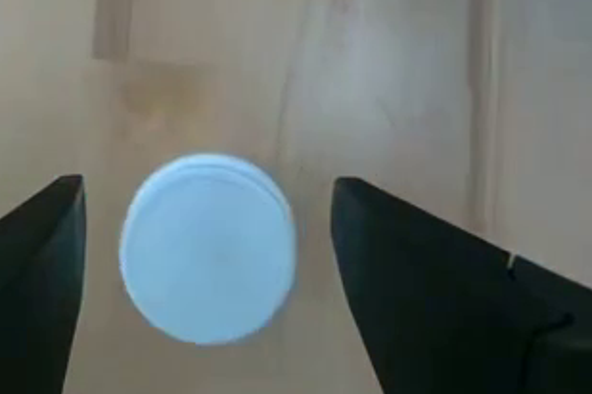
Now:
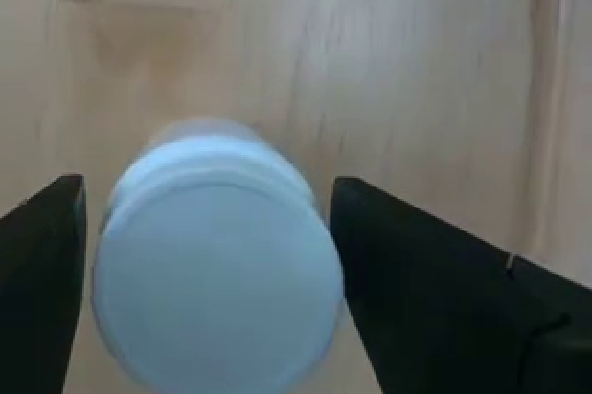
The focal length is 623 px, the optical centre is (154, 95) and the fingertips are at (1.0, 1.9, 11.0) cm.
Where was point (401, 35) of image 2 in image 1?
[365, 84]
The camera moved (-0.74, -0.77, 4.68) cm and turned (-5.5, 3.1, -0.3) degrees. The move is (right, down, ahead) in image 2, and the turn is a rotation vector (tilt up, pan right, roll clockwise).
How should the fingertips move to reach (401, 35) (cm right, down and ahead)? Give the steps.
In image 1: (365, 84)
Lens distortion: small
Corrected for the turn = (365, 84) rotated by (5.5, -3.1, 0.3) degrees = (329, 26)
Shift in x = 329 − 401 = -72 px
Pixels from centre = 329 − 154 = 175 px
Depth = (focal length × move right − pixels from centre × move ahead) / shift = (623 × (-0.74) − 175 × 4.68) / (-72) = (-461.02 − 819) / (-72) = -1280.02 / (-72) = 17.8 cm
Right of the camera = (x − centre x) × depth / focal length = (401 − 154) × 17.8 / 623 = 7.1 cm
Down from the camera = (y − centre y) × depth / focal length = (35 − 95) × 17.8 / 623 = -1.7 cm
Offset = (right, down, depth) − fingertips = (7.1, -1.7, 17.8) − (1.0, 1.9, 11.0) = (6.1, -3.6, 6.8) cm
Between the fingers? no
